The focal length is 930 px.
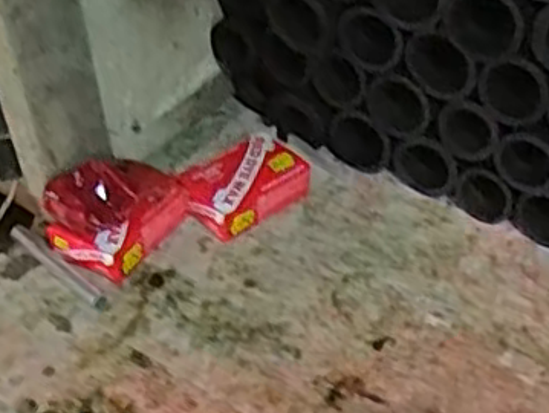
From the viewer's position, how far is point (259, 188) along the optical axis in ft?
2.355

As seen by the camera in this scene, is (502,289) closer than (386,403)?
No

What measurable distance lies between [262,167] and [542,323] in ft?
0.806

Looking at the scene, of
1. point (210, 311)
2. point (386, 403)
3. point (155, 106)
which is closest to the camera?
point (386, 403)

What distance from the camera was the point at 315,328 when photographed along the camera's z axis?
0.644m

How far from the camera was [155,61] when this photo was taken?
2.424ft

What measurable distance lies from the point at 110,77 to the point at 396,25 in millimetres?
213

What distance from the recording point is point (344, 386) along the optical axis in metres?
0.601

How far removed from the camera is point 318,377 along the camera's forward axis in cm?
60.7

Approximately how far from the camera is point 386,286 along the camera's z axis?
2.214 feet

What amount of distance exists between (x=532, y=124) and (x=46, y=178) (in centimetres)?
35.1

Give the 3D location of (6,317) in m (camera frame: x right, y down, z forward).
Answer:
(-0.189, 0.079, 0.654)

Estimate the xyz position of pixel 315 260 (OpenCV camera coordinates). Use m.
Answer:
(0.031, 0.041, 0.698)

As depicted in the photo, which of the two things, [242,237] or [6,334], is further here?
[242,237]

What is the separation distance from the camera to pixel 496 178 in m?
0.699

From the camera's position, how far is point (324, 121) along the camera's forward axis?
770 millimetres

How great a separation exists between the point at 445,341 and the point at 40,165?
1.031 feet

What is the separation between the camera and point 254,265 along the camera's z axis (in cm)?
69.4

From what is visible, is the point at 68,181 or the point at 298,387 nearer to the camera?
the point at 298,387

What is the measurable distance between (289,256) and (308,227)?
0.125 feet

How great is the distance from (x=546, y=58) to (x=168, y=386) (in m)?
0.328

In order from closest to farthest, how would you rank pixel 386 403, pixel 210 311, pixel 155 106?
pixel 386 403 < pixel 210 311 < pixel 155 106

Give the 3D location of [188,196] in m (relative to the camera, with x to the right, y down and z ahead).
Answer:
(-0.067, -0.007, 0.728)
